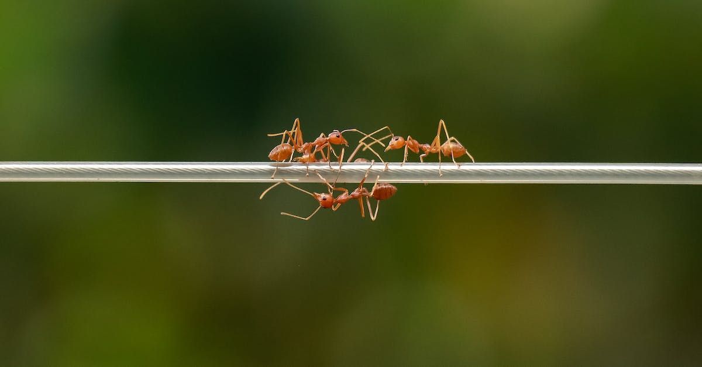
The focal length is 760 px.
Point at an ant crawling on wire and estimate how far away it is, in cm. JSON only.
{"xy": [344, 196], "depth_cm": 7.4}
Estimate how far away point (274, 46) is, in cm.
9.4
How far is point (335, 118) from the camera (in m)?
0.094
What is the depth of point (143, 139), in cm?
9.3
